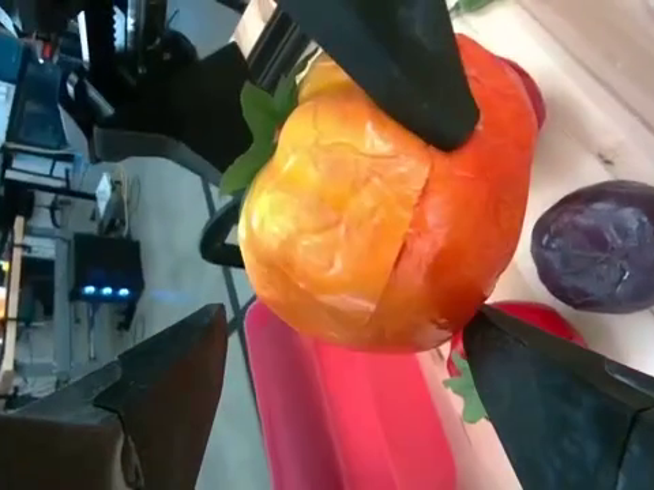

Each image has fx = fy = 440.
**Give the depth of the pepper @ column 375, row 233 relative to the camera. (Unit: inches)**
The camera depth at the pepper @ column 375, row 233 is 3.2 inches.

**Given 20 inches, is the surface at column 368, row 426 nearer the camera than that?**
Yep.

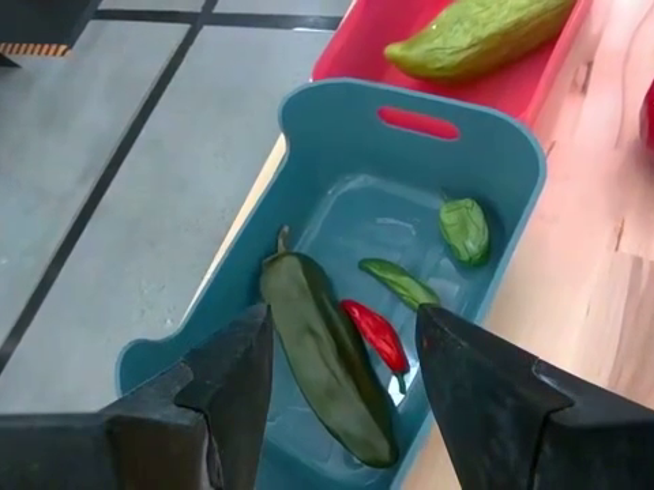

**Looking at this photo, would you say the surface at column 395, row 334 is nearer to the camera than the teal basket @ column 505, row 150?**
Nope.

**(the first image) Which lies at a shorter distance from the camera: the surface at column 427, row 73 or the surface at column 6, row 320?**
Between the surface at column 6, row 320 and the surface at column 427, row 73, the nearer to the camera turns out to be the surface at column 427, row 73.

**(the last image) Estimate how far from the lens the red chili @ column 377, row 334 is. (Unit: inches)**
The distance from the camera to the red chili @ column 377, row 334 comes out to 9.7 inches.

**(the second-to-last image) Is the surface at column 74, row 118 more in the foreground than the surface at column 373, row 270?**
Nope.

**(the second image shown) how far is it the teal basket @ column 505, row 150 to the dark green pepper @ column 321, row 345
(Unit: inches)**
The straight-line distance between the teal basket @ column 505, row 150 and the dark green pepper @ column 321, row 345 is 5.2 inches.

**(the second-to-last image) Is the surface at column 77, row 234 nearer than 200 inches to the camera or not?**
Yep.

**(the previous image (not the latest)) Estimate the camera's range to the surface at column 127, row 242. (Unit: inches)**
From the lens, the surface at column 127, row 242 is about 130.1 inches away.

